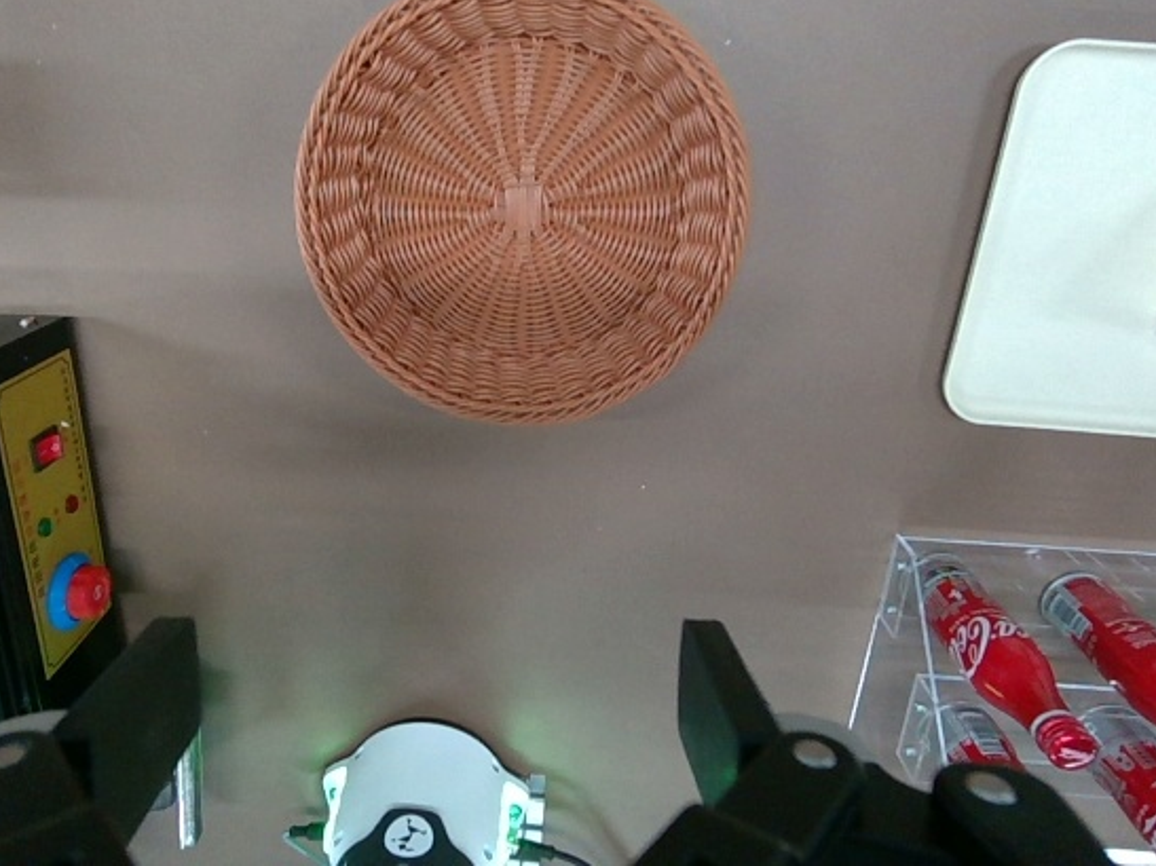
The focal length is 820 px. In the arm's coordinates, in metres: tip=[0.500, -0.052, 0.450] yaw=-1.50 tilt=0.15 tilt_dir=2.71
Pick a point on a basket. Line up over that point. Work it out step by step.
Basket: pixel (523, 191)
Where the gripper would land: (528, 265)
Offset right in the image ≈ -0.003 m
Offset up in the image ≈ 0.051 m
Image right, in the arm's axes = (cos(yaw), sin(yaw)) = (cos(-1.50), sin(-1.50)) = (0.071, -0.997)
Image up, in the arm's axes = (-sin(yaw), cos(yaw)) = (0.997, 0.071)
Move = offset right · image right + offset up · image up = -0.003 · (0.071, -0.997) + 0.051 · (0.997, 0.071) = (0.051, 0.007) m
New position = tip + move = (0.500, -0.052) + (0.051, 0.007) = (0.551, -0.045) m
Length of the move = √(0.051² + 0.007²) = 0.051 m
Lined up before moving (within 0.02 m)? 0.051 ≥ 0.02, so no
